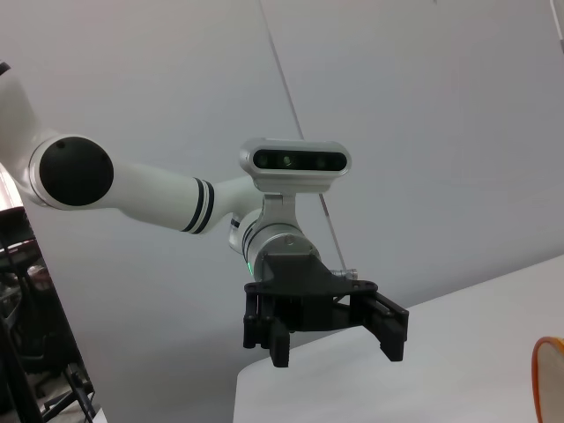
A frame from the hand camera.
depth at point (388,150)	93.3 centimetres
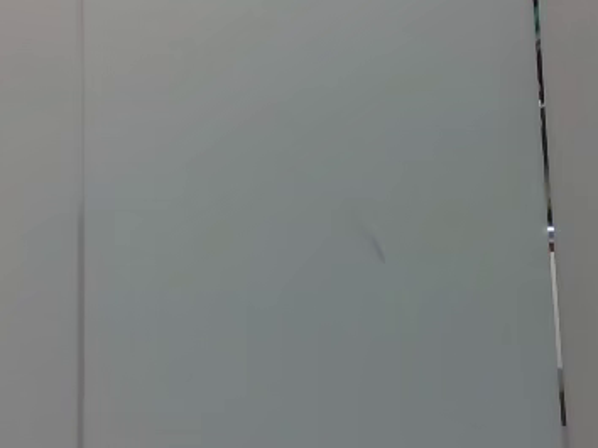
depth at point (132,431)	74.0 centimetres
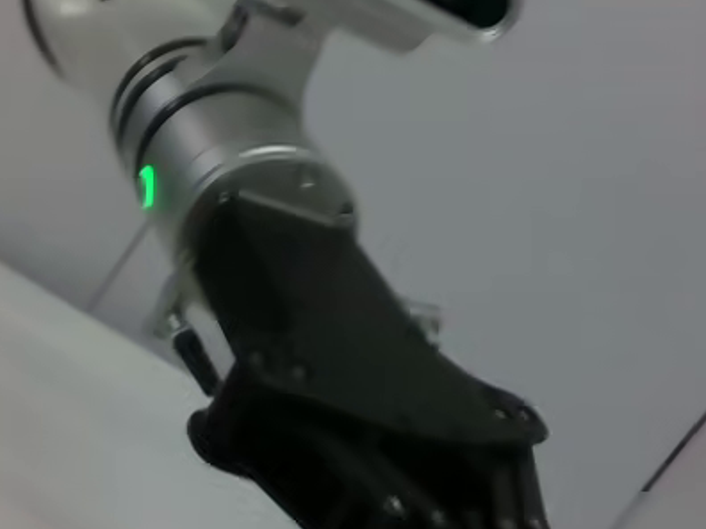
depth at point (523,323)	86.8 centimetres
